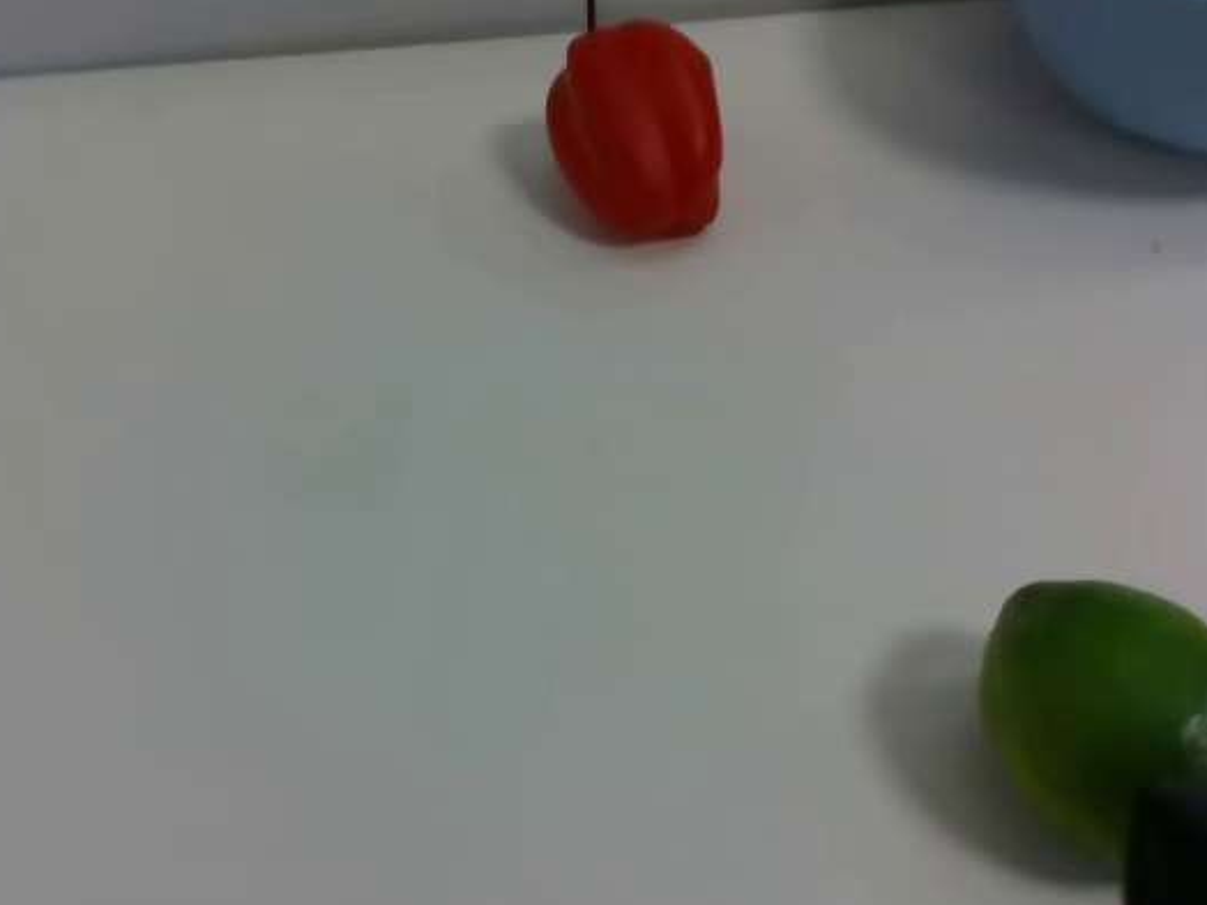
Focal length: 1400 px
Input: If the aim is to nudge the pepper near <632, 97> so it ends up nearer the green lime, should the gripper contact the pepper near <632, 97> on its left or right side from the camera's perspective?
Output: left
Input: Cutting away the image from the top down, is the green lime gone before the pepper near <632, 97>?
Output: no
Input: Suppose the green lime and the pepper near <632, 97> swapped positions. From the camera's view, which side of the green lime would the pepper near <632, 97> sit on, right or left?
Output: right
